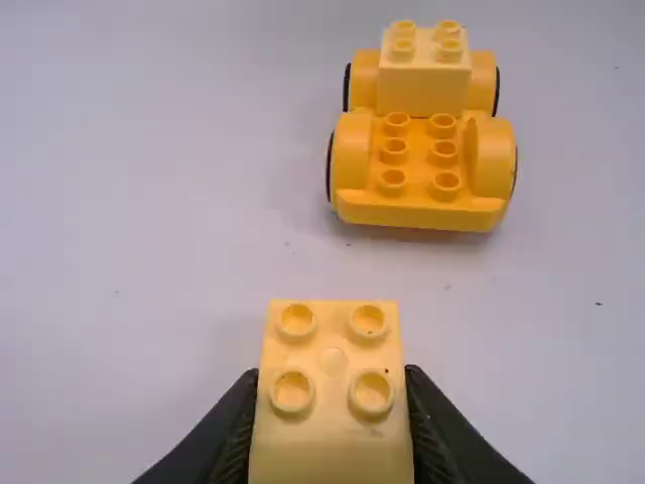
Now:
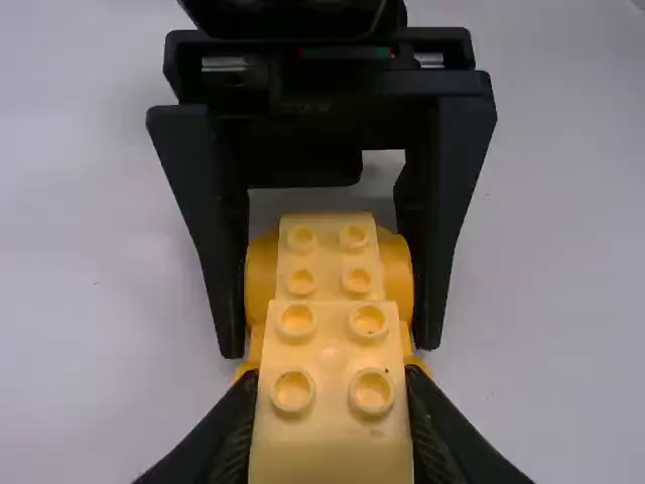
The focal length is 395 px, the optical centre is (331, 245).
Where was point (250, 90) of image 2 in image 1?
out of view
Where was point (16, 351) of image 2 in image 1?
[208, 137]
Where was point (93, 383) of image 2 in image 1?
[267, 158]
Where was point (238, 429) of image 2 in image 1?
on the gripper
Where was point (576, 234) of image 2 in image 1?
out of view
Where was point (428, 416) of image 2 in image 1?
on the gripper
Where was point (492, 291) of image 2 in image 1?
[622, 132]
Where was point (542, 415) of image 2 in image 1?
out of view
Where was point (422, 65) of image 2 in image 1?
out of view
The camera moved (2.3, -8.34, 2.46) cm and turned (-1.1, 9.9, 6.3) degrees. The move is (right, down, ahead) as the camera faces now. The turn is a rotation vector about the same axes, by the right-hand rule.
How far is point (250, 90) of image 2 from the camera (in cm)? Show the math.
Same point in image 1: out of view, so can't triangulate
Estimated depth ≈ 12.4 cm
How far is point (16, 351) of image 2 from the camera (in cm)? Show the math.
Same point in image 1: (208, 137)
Lens distortion: small
Corrected for the turn = (208, 137) rotated by (1.1, -9.9, -6.3) degrees = (114, 139)
Disparity in y = 139 − 351 = -212 px
Pixels from centre = 139 − 245 = -106 px
Depth = (focal length × move down − pixels from centre × move ahead) ÷ disparity = (395 × (-8.34) − (-106) × 2.46) ÷ (-212) = (-3294.3 − (-260.76)) ÷ (-212) = -3033.54 ÷ (-212) = 14.3 cm
